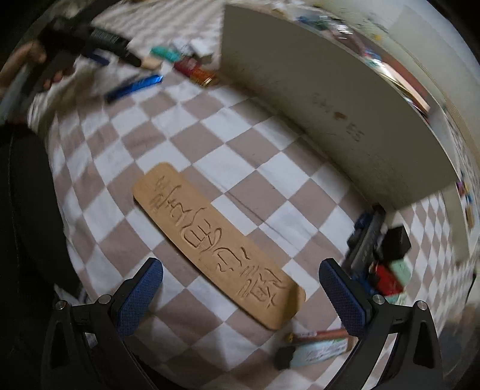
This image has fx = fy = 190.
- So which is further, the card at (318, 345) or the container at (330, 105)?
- Of the card at (318, 345) and the container at (330, 105), the one sitting further away is the container.
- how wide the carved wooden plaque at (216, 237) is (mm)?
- Edge to edge, the carved wooden plaque at (216, 237) spans 43 mm.
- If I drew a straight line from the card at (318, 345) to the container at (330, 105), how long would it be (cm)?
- The 3D distance between the card at (318, 345) and the container at (330, 105) comes to 21.1 cm.
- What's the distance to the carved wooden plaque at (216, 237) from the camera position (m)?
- The camera is separated from the carved wooden plaque at (216, 237) by 0.139 m.
